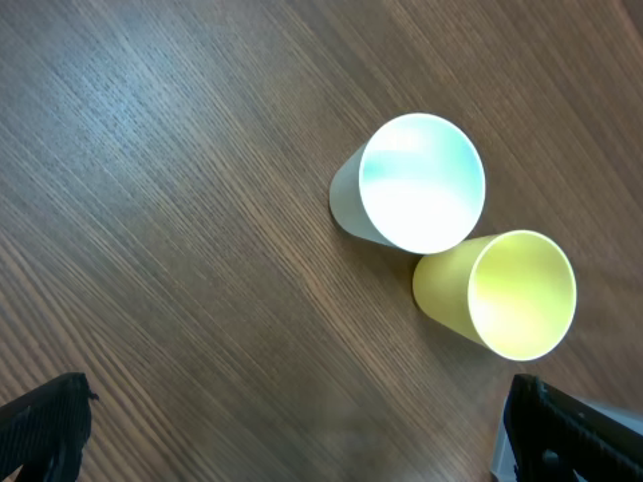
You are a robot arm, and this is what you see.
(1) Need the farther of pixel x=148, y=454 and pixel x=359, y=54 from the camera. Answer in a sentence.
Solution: Pixel x=359, y=54 is the farther one.
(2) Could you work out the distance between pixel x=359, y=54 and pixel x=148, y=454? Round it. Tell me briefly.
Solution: Just about 12 inches.
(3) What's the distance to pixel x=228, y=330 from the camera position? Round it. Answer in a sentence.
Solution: I'd say 11 inches.
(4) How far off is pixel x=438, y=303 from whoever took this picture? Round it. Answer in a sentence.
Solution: The camera is 11 inches from pixel x=438, y=303.
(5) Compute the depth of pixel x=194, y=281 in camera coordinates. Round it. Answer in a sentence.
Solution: The camera is 11 inches from pixel x=194, y=281.
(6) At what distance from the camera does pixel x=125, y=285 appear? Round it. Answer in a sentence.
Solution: Its depth is about 11 inches.
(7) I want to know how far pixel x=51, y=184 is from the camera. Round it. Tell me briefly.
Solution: 10 inches.
